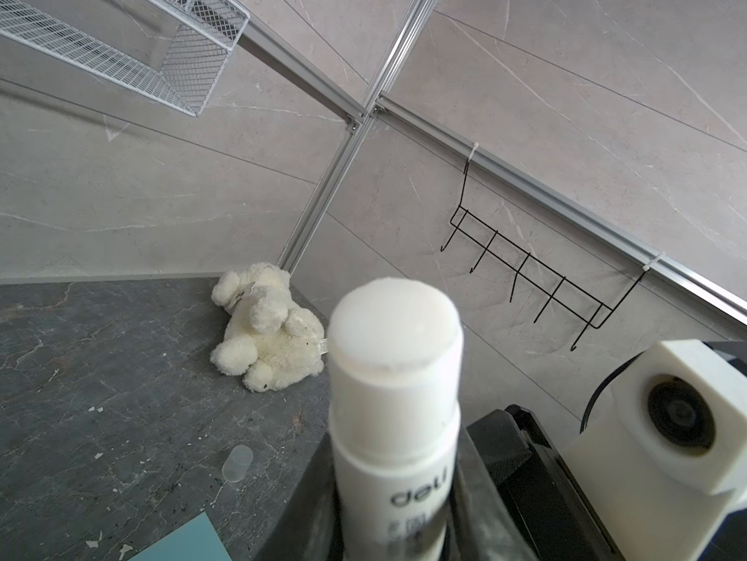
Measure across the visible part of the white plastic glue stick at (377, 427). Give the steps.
Actual size ≈ 2.2 cm
Edge pixels: (329, 427), (459, 427)
Apparent size = 459 − 329 = 130 px
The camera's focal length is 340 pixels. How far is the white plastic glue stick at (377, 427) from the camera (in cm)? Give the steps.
Depth = focal length × actual size / apparent size = 340 × 2.2 / 130 = 5.8 cm
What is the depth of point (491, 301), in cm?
71.3
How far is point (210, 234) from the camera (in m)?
0.672
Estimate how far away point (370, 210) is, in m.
0.837
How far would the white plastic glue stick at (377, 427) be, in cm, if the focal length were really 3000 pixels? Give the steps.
Depth = focal length × actual size / apparent size = 3000 × 2.2 / 130 = 50.8 cm
